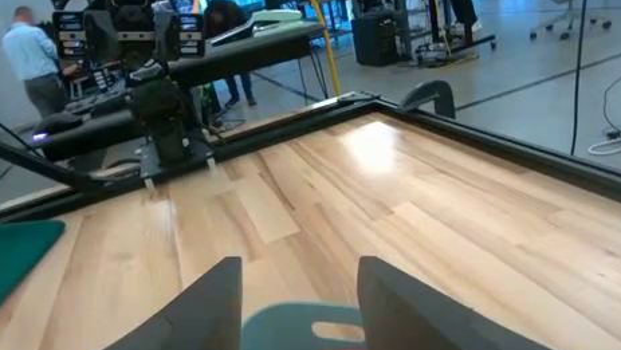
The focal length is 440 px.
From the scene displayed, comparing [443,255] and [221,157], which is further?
[221,157]

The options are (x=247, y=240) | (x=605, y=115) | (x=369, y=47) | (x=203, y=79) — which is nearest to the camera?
(x=247, y=240)

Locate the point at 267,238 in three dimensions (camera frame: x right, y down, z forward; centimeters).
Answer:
(-4.7, 6.8, 46.5)

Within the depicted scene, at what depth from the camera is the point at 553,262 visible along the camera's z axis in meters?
0.348

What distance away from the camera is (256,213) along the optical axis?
1.724 ft

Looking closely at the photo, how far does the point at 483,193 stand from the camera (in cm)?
46.3

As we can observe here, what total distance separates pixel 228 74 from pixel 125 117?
258 millimetres

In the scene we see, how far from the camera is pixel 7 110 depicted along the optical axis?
4556 mm

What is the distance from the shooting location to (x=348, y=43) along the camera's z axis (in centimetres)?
680.5

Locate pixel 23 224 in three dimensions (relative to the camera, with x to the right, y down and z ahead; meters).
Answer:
(-0.416, 0.071, 0.583)

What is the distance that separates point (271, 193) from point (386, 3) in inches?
220.25

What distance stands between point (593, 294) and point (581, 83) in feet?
11.419

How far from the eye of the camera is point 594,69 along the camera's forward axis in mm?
3468

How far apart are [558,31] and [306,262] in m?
5.322

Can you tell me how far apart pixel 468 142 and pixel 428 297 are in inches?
20.92

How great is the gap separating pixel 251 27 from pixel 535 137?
6.813ft

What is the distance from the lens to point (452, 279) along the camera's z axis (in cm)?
35.0

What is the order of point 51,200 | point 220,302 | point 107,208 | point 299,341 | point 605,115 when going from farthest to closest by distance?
1. point 605,115
2. point 51,200
3. point 107,208
4. point 299,341
5. point 220,302

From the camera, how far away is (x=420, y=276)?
0.360 meters

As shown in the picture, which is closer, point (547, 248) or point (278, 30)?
point (547, 248)

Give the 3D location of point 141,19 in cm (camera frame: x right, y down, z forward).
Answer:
(-21.2, -19.5, 53.0)

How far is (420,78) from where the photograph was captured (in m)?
4.421

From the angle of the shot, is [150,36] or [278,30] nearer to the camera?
[150,36]
